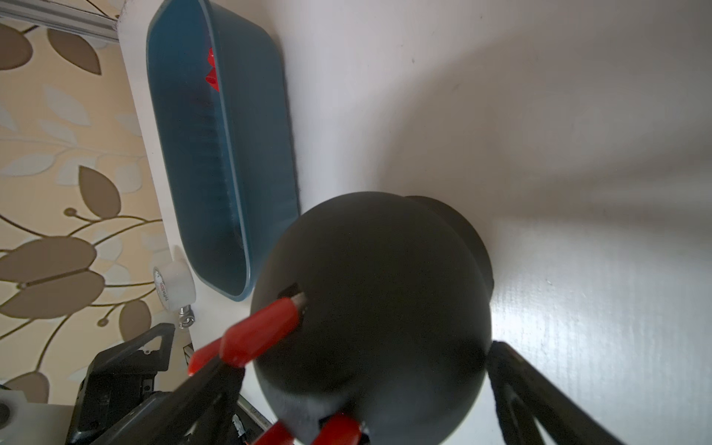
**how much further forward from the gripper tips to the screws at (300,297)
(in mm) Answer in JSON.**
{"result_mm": 6}

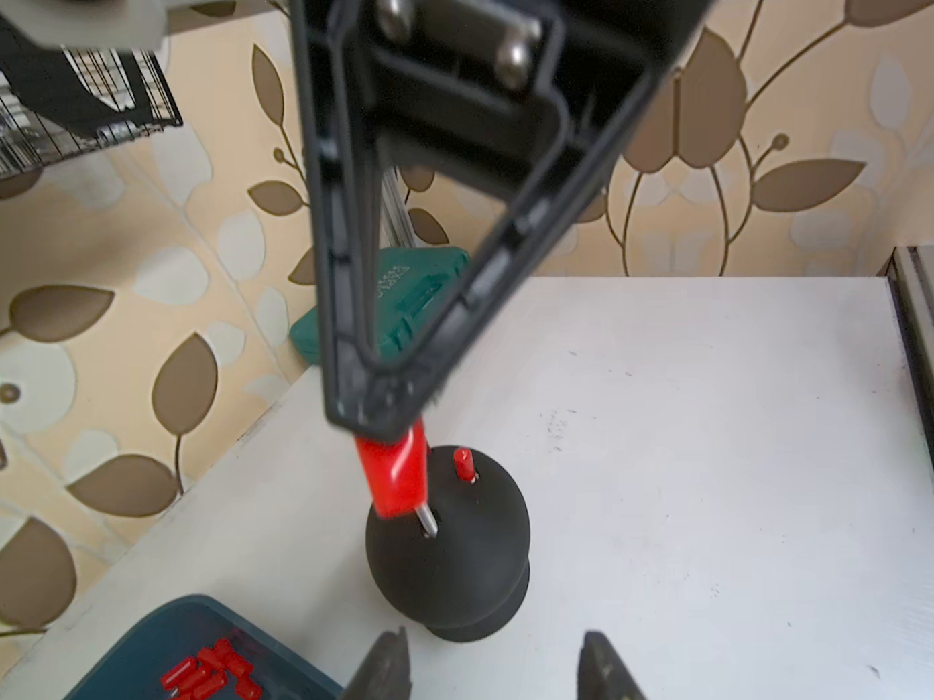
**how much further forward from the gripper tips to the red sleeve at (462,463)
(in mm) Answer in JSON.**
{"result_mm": 172}

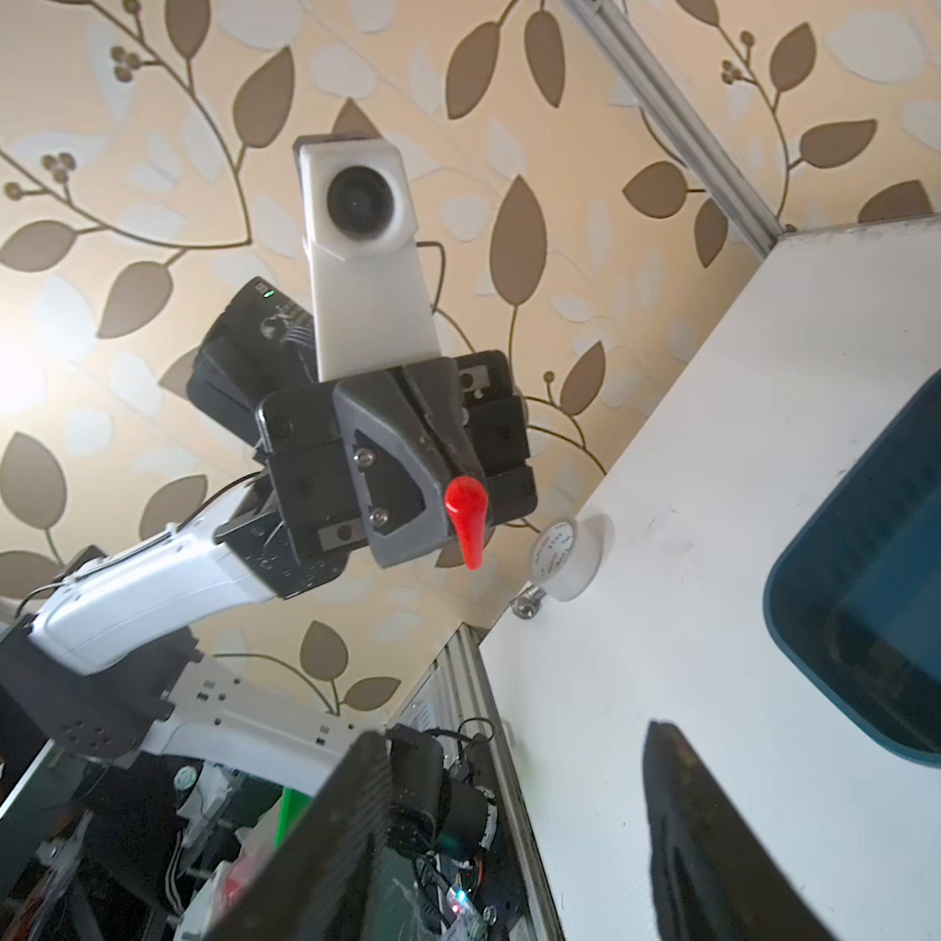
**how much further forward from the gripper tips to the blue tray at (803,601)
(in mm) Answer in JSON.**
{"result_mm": 244}

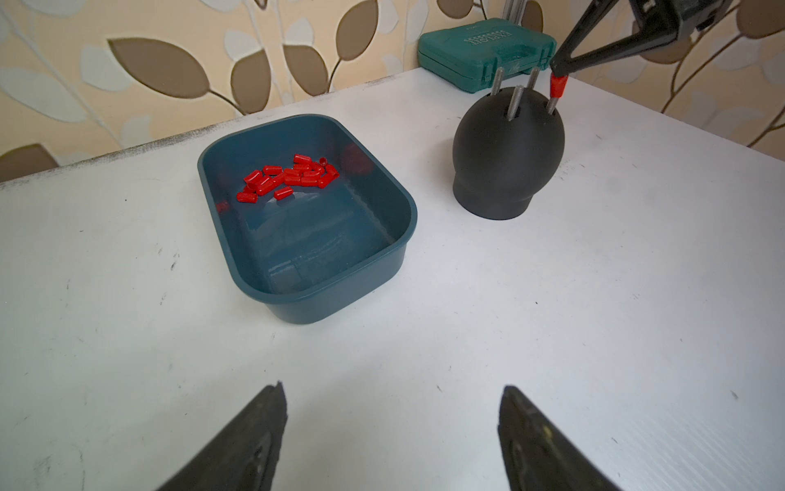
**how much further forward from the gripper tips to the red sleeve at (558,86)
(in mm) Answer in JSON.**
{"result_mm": 241}

